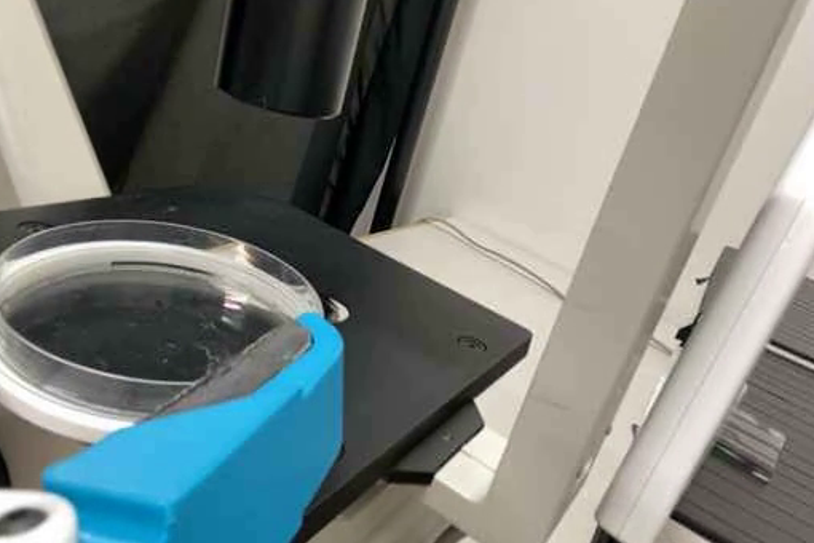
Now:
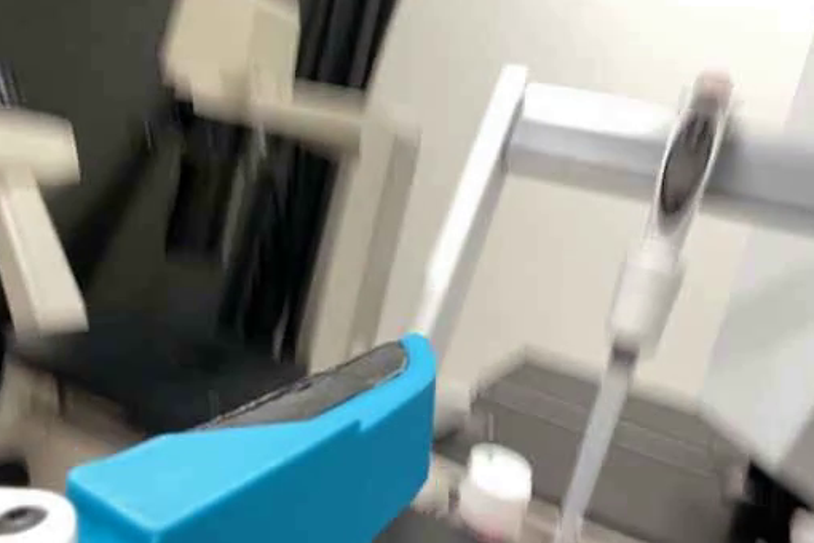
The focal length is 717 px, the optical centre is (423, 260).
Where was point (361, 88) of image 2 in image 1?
out of view
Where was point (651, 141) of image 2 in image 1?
out of view
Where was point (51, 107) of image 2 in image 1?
out of view
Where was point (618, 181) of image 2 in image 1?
out of view
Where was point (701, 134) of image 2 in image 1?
out of view
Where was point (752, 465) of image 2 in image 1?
out of view
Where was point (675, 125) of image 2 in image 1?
out of view
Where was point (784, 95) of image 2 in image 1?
out of view
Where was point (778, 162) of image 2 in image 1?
out of view
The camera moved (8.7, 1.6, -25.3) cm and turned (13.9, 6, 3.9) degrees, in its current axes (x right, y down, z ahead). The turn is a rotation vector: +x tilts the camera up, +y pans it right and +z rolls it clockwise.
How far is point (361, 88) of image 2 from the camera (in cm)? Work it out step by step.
In image 1: out of view, so can't triangulate
Depth: about 130.4 cm
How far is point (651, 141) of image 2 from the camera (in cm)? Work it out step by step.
In image 1: out of view, so can't triangulate
Depth: about 45.5 cm
